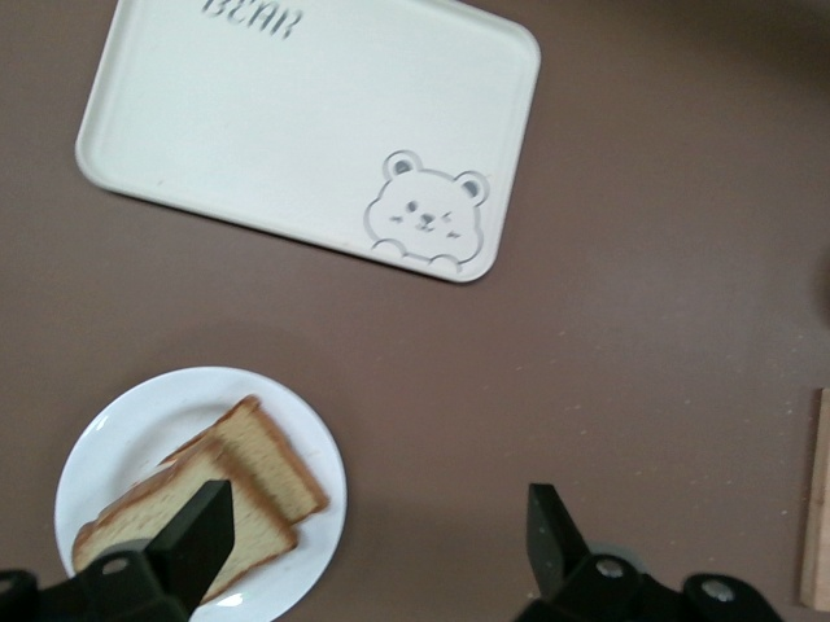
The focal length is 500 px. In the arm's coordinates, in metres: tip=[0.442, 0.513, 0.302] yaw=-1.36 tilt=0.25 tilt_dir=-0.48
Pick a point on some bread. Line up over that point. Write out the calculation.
Bread: at (136, 517)
Where the gripper would land: (351, 402)
Offset right in the picture ≈ -0.159 m
Offset up in the picture ≈ -0.073 m
Picture right, in the arm's axes = (cos(yaw), sin(yaw)) = (cos(-1.36), sin(-1.36)) = (0.209, -0.978)
Picture up, in the arm's axes = (-sin(yaw), cos(yaw)) = (0.978, 0.209)
Move = offset right · picture right + offset up · picture up = -0.159 · (0.209, -0.978) + (-0.073) · (0.978, 0.209) = (-0.105, 0.140) m
Goal = tip + move = (0.442, 0.513) + (-0.105, 0.140) = (0.337, 0.653) m
Length of the move = √((-0.105)² + 0.140²) = 0.175 m
Lined up before the move (within 0.02 m)? 0.175 ≥ 0.02, so no
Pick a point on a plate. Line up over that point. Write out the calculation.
Plate: at (171, 407)
Where the gripper would land: (351, 402)
Offset right in the picture ≈ -0.150 m
Offset up in the picture ≈ 0.001 m
Picture right, in the arm's axes = (cos(yaw), sin(yaw)) = (cos(-1.36), sin(-1.36)) = (0.209, -0.978)
Picture up, in the arm's axes = (-sin(yaw), cos(yaw)) = (0.978, 0.209)
Move = offset right · picture right + offset up · picture up = -0.150 · (0.209, -0.978) + 0.001 · (0.978, 0.209) = (-0.030, 0.147) m
Goal = tip + move = (0.442, 0.513) + (-0.030, 0.147) = (0.412, 0.660) m
Length of the move = √((-0.030)² + 0.147²) = 0.150 m
Lined up before the move (within 0.02 m)? 0.150 ≥ 0.02, so no
